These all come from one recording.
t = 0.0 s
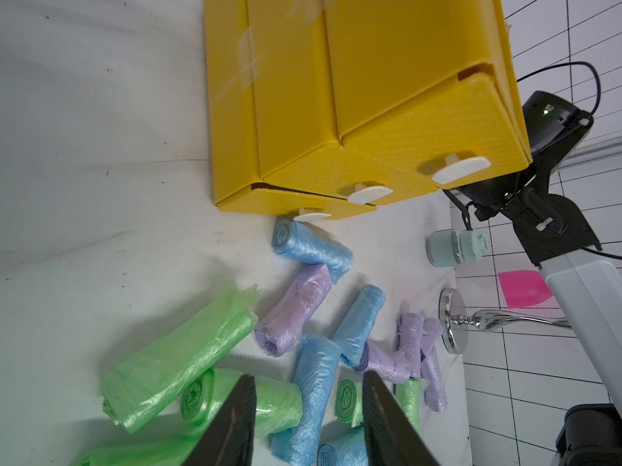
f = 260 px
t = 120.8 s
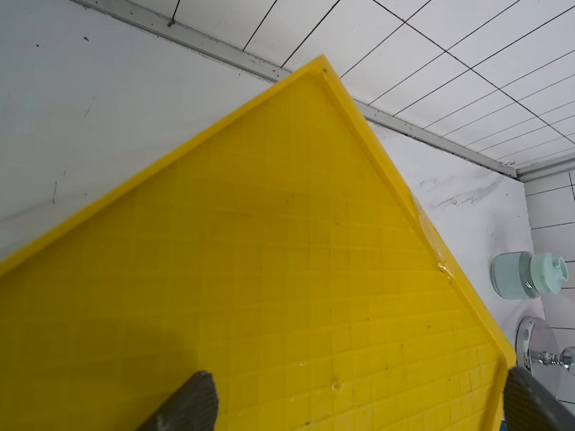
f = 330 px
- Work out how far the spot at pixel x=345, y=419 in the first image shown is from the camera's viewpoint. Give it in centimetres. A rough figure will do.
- Close to 31 centimetres.
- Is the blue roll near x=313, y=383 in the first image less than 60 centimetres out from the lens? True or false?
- true
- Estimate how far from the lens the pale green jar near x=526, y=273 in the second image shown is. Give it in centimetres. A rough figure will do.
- Somewhere near 51 centimetres.
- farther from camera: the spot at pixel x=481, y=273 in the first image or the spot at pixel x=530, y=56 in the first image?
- I'd go with the spot at pixel x=481, y=273 in the first image.
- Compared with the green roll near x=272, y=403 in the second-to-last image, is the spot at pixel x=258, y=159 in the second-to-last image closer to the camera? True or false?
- true
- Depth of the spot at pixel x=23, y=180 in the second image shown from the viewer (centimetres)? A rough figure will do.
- Roughly 28 centimetres.
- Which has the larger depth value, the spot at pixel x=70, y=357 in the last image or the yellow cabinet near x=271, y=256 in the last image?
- I think the yellow cabinet near x=271, y=256 in the last image.
